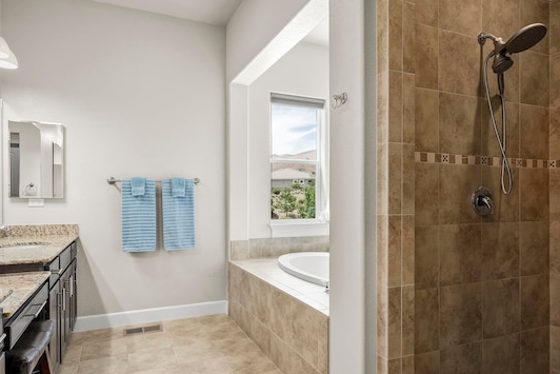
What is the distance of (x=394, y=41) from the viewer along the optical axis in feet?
5.27

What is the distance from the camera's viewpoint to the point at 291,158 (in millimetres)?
3843

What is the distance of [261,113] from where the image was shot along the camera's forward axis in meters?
3.67

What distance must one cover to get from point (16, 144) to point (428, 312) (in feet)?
11.1

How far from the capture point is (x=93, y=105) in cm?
316

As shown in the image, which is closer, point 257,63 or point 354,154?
point 354,154

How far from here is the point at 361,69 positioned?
1674 millimetres

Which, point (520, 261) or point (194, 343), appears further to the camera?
point (194, 343)

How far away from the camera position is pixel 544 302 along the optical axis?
2331 mm

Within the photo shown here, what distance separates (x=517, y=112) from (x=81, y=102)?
342 centimetres

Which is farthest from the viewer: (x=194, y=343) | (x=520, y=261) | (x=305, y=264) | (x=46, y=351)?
(x=305, y=264)

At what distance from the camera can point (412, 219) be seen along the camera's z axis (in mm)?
1648

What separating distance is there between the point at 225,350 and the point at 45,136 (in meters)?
2.38

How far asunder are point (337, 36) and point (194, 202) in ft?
7.24

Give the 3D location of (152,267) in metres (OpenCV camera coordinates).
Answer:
(-1.25, 0.78, 3.35)

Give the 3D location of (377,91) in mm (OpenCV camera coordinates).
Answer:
(450, -444, 1650)

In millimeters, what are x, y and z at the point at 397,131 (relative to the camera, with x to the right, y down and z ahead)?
(529, -252, 1610)

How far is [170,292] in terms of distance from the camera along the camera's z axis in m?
3.40

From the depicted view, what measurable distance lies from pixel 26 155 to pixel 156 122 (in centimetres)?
113

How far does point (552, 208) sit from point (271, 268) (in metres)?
2.10

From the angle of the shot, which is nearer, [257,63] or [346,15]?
[346,15]

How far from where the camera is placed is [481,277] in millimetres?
2093

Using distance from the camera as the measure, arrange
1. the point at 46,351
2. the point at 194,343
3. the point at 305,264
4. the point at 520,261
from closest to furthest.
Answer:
1. the point at 46,351
2. the point at 520,261
3. the point at 194,343
4. the point at 305,264
